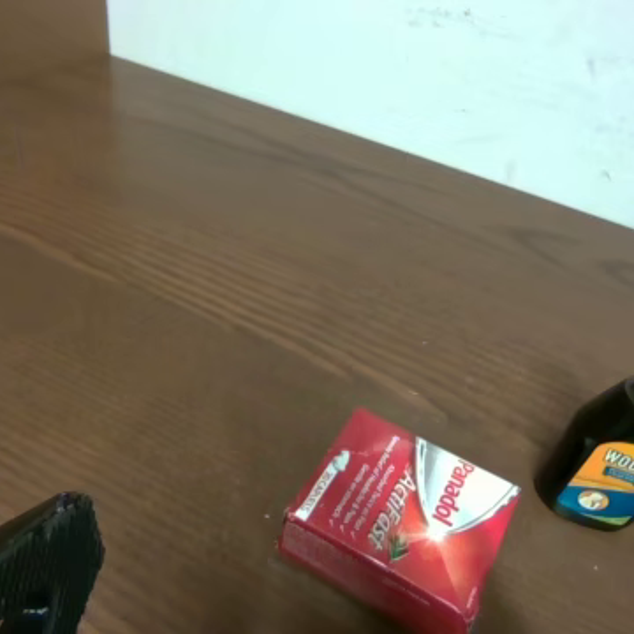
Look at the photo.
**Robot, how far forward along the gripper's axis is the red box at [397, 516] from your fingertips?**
Looks like 0.109 metres.

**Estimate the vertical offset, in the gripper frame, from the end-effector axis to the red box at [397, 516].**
It's 0.109 metres down.

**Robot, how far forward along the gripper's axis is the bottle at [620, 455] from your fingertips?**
Looks like 0.135 metres.

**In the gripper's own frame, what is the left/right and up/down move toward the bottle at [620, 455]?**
The gripper should go 0.121 metres right and 0.098 metres down.

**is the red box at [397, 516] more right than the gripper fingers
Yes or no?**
Yes.

